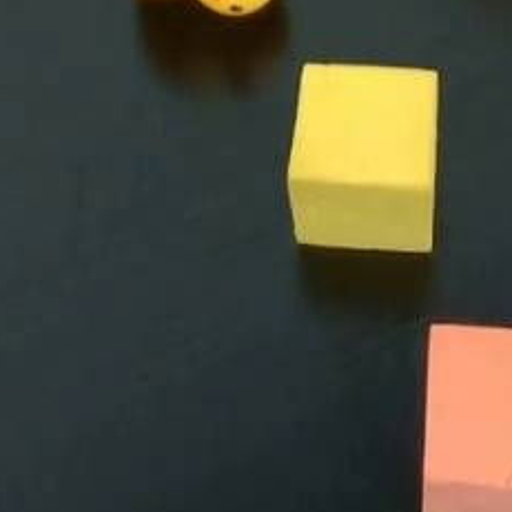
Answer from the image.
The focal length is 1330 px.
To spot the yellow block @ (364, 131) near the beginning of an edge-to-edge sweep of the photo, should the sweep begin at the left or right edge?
right
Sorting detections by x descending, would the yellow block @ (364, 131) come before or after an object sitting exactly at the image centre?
before
